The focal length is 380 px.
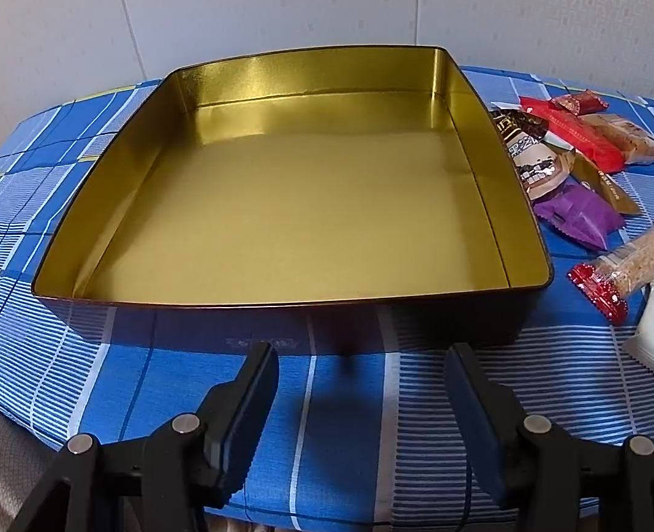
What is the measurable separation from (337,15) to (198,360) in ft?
1.355

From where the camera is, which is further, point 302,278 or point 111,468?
point 302,278

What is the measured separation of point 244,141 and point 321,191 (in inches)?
4.11

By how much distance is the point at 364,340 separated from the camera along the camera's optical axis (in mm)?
174

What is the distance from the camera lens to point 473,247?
22.1 cm

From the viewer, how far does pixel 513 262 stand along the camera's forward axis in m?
0.193

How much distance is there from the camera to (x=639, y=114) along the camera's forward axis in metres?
0.314

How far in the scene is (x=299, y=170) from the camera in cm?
28.2

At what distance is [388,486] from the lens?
0.146 meters

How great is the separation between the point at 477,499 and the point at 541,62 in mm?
502

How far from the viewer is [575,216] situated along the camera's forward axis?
201 mm

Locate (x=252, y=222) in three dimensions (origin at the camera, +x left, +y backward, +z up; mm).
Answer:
(51, -253, 29)

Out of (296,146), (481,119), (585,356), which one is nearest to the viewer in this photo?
(585,356)

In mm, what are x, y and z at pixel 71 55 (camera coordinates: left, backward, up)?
(416, -426, 321)

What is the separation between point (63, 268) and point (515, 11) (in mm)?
528

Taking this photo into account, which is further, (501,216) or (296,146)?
(296,146)

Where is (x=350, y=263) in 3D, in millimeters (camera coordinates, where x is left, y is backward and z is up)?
(-14, -224, 1)

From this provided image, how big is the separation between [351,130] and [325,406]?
23.0cm

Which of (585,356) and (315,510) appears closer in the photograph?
(315,510)

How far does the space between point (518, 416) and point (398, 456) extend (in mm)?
95

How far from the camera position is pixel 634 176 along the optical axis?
251 mm

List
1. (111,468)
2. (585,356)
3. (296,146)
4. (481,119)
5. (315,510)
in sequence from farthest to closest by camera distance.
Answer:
(296,146) > (481,119) > (585,356) > (315,510) > (111,468)

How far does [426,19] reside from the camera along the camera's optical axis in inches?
14.87
